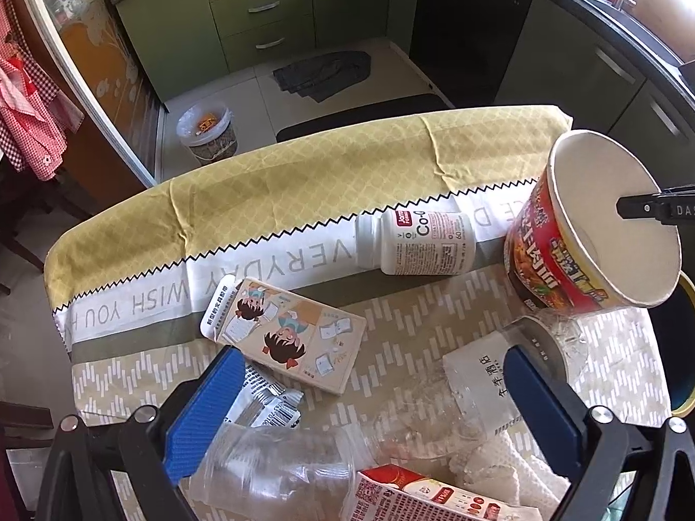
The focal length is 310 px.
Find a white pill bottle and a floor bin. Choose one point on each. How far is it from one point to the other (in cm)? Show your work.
White pill bottle: pixel (417, 243), depth ≈ 20.6 cm
Floor bin: pixel (207, 130), depth ≈ 104.4 cm
Gap across the image ≈ 85.8 cm
Depth gap = 104.4 - 20.6 = 83.8 cm
Distance = sqrt(gap across the image^2 + depth gap^2) = sqrt(85.8^2 + 83.8^2) = 119.9 cm
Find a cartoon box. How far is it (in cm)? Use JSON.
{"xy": [289, 330], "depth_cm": 20.9}
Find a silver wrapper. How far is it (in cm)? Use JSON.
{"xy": [270, 402], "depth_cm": 18.7}
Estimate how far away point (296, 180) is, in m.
0.259
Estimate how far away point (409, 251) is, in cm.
20.7
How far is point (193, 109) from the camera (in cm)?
104.6
